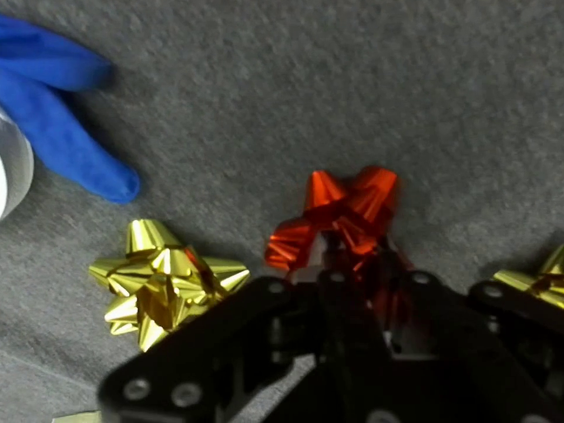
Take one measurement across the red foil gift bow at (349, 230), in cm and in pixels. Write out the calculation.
Physical size: about 3.2 cm
Opposite edges: (306, 201), (375, 248)
Size in the image = sqrt((375 - 306)^2 + (248 - 201)^2) = 83 px
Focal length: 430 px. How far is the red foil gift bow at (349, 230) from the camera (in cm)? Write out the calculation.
Depth = focal length * physical size / size in the image = 430 * 3.2 / 83 = 16.6 cm
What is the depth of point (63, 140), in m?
0.155
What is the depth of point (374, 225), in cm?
15.6
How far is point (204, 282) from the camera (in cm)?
17.9
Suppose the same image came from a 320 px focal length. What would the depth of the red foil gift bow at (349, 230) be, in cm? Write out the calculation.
Depth = focal length * physical size / size in the image = 320 * 3.2 / 83 = 12.3 cm
